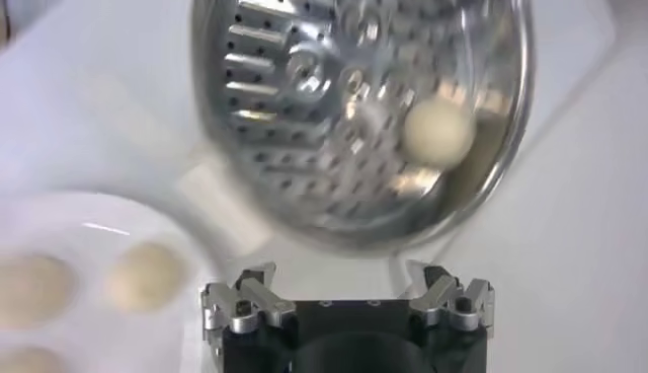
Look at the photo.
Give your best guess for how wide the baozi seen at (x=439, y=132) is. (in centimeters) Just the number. 6.8
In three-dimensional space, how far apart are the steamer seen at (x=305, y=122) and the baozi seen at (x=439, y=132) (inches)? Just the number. 5.0
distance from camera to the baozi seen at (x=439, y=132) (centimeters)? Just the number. 31.7
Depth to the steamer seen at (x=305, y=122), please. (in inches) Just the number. 12.2
